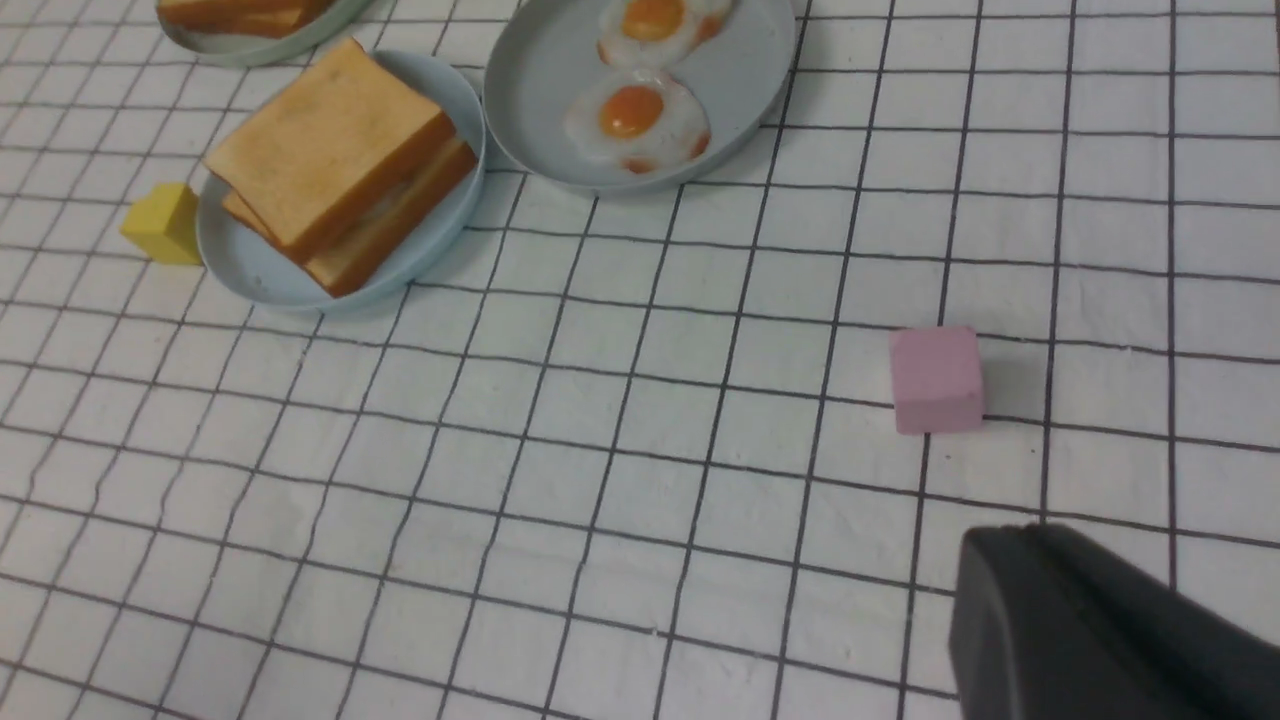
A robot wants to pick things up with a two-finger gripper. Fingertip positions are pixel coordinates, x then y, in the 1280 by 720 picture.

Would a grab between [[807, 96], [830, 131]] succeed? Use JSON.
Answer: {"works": false, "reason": "misses"}

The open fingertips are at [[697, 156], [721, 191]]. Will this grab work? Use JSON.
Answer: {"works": true}

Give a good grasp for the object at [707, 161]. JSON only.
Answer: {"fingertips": [[656, 161], [767, 185]]}

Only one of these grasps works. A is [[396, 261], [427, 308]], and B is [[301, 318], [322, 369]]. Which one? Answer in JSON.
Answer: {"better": "A", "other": "misses"}

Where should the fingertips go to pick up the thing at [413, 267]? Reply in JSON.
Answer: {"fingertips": [[403, 256], [430, 303]]}

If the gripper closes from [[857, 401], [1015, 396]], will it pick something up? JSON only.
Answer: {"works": true}

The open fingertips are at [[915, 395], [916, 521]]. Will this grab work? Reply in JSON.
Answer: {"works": false, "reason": "finger_hits_object"}

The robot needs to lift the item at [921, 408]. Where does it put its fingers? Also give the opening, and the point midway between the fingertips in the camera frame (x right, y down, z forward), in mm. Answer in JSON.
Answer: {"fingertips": [[866, 396], [1003, 387]], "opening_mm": 58, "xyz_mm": [122, 7, 404]}

